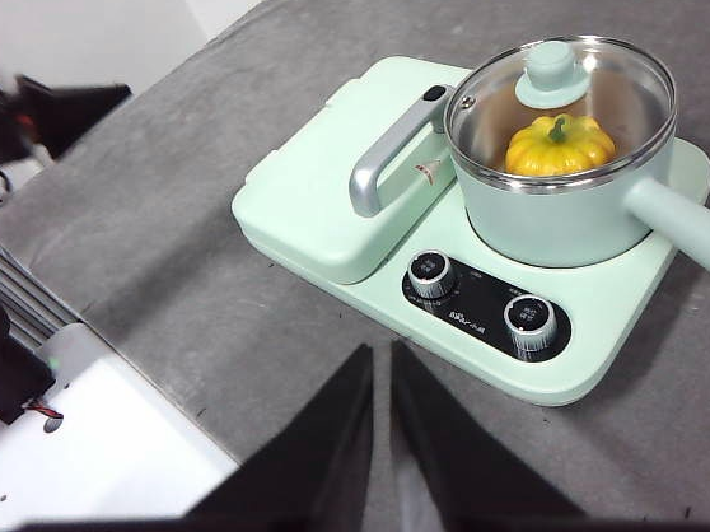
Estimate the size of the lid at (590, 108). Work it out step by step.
Real size ≈ 15.1 cm
Edges: (448, 133), (674, 94)
Size in pixels = √((674 - 448)² + (133 - 94)²) = 229 px
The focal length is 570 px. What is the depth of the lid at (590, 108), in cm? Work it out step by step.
Distance from the camera = focal length × real size / size in pixels = 570 × 15.1 / 229 = 37.6 cm
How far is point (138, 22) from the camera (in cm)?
150.8
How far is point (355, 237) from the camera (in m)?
0.46
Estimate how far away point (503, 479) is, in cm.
7.3
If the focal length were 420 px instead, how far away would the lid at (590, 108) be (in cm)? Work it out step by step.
Distance from the camera = focal length × real size / size in pixels = 420 × 15.1 / 229 = 27.7 cm
